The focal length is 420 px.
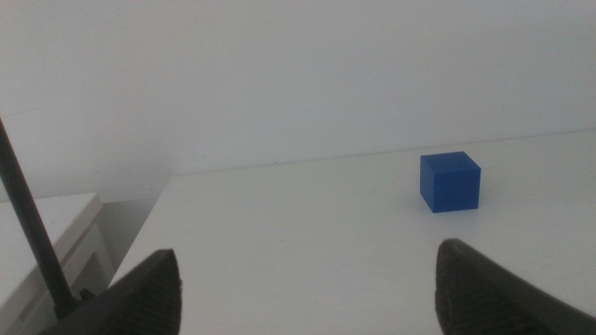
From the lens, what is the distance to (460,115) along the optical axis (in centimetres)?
62.8

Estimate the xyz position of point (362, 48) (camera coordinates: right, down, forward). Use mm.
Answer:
(90, -164, 583)

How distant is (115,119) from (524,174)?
1.846 ft

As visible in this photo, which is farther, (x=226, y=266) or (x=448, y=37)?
(x=448, y=37)

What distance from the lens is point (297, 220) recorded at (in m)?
0.501

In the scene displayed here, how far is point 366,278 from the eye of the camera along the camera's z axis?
0.393 m

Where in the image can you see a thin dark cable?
(27, 223)

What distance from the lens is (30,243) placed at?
1.367 feet

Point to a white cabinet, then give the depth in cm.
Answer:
(56, 232), 52.3 cm

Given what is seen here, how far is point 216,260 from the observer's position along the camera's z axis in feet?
1.463

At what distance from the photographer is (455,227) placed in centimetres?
45.1

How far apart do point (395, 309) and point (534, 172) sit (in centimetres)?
31.1

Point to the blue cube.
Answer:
(450, 181)

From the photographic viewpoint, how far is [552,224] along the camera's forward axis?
0.436 metres

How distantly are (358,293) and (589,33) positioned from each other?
0.507 meters

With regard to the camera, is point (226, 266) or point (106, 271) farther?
point (106, 271)

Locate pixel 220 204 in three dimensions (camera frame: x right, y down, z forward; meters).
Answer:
(-0.103, 0.049, 0.559)

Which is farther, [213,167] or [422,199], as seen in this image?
[213,167]

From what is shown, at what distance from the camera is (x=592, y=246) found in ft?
1.307

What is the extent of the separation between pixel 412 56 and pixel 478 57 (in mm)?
93
